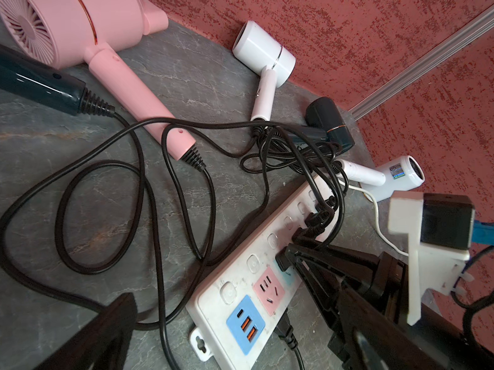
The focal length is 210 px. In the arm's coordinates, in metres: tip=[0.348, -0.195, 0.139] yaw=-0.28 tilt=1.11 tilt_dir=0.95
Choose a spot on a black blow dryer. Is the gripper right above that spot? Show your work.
Black blow dryer: at (65, 90)
Where the gripper would land: (162, 308)
Error right in the picture ≈ -0.120 m
Error up in the picture ≈ 0.156 m
Picture right, in the arm's axes = (cos(yaw), sin(yaw)) = (cos(-0.28), sin(-0.28)) = (0.961, -0.276)
Picture up, in the arm's axes = (-sin(yaw), cos(yaw)) = (0.276, 0.961)
Move = error right · picture right + error up · picture up = -0.120 · (0.961, -0.276) + 0.156 · (0.276, 0.961) = (-0.072, 0.183) m
Goal = tip + move = (0.348, -0.195) + (-0.072, 0.183) = (0.276, -0.012) m
Distance to move = √((-0.072)² + 0.183²) = 0.197 m
Lined up (within 0.02 m)? 0.197 ≥ 0.02, so no
